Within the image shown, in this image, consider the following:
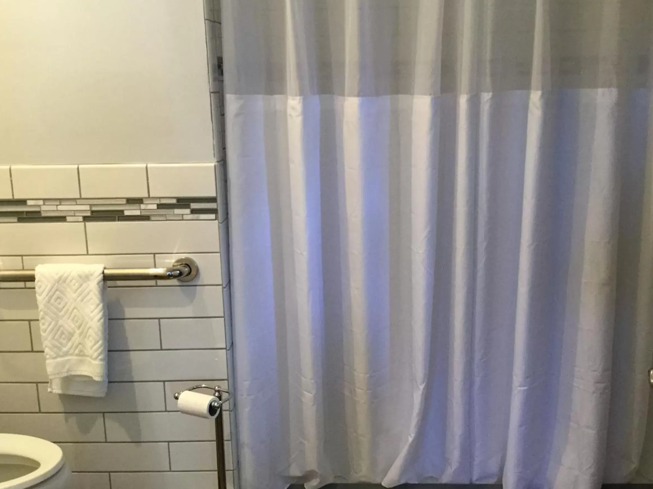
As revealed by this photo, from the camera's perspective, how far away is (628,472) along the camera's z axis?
6.95 ft

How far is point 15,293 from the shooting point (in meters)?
1.99

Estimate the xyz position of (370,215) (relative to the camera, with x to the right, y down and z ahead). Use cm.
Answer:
(13, -9, 200)

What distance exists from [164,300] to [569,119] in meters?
1.27

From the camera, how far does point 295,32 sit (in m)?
1.85

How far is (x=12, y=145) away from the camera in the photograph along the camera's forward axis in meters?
1.90

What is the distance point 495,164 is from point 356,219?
0.43 meters

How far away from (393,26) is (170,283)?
3.15 feet

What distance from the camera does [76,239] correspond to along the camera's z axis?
1.94 m

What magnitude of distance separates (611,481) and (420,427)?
67cm

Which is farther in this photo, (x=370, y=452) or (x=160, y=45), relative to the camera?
(x=370, y=452)

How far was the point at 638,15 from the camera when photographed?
1.80 metres

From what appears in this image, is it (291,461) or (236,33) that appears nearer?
(236,33)

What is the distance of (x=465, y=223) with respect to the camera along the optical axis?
1.93 metres

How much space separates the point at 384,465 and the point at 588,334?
0.78 m

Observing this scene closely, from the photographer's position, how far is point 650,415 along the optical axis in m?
2.08

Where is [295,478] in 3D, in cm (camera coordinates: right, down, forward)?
(-10, 78, 227)

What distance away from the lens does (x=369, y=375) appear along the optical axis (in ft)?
6.88

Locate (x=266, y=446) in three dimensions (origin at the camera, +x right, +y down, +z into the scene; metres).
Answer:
(-0.19, 0.63, 2.13)

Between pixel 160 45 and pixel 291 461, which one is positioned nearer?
pixel 160 45

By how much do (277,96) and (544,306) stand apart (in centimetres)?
101
